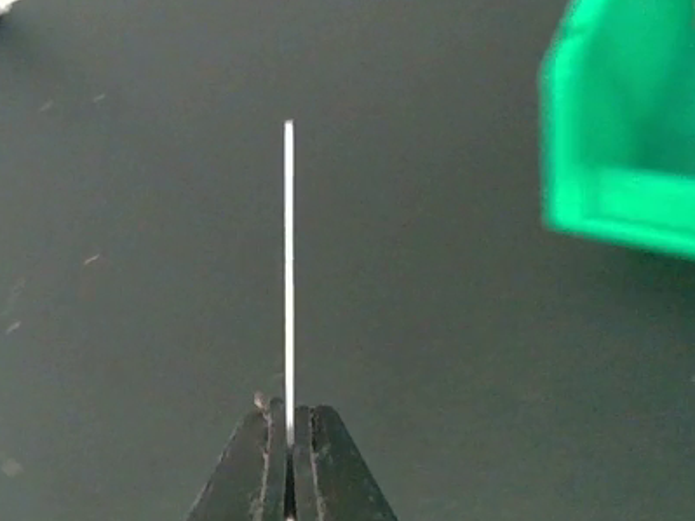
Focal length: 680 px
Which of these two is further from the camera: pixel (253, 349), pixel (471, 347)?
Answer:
pixel (253, 349)
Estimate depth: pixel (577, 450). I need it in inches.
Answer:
10.7
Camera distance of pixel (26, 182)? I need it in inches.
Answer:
22.5
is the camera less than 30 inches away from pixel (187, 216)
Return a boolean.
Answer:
True
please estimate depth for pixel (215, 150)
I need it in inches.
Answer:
17.7
